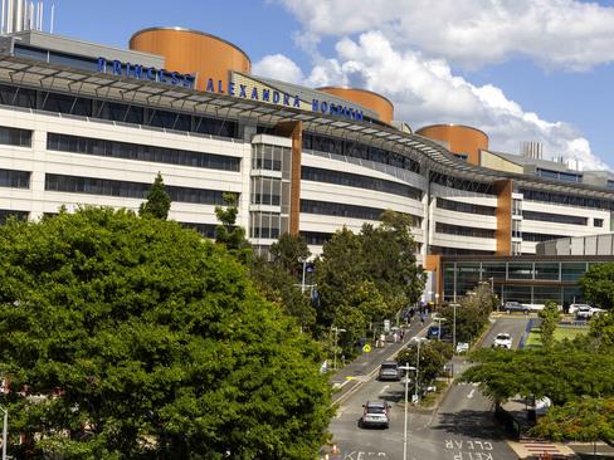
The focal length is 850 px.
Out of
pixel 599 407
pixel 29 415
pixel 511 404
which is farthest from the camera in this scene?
pixel 511 404

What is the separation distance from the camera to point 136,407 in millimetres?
36413

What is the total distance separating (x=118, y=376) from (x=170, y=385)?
224cm

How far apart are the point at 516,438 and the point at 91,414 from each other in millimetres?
37819

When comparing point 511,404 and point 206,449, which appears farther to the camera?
point 511,404

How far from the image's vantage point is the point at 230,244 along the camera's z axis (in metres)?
71.2

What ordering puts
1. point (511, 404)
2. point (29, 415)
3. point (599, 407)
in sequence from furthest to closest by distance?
point (511, 404) → point (599, 407) → point (29, 415)

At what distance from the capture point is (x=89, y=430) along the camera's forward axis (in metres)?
38.0

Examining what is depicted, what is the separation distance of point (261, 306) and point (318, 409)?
6.00 m

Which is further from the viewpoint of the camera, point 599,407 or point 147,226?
point 599,407

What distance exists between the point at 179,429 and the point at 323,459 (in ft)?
65.8

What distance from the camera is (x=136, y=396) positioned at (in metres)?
36.0

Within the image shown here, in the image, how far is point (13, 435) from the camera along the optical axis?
37.2 metres

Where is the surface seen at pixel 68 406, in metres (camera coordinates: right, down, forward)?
(-10.21, 7.57, 36.42)

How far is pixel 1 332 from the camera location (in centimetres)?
3715

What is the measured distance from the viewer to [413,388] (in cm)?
7850

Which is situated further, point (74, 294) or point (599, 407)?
point (599, 407)

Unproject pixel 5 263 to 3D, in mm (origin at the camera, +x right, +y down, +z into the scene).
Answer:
(-13496, 1494, 38122)

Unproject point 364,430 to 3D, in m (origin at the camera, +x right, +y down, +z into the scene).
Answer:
(4.35, 15.25, 64.32)

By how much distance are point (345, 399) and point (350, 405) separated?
2404 millimetres

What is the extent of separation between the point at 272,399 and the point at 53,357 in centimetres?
993

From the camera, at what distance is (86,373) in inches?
1403

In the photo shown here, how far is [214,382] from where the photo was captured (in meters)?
37.5
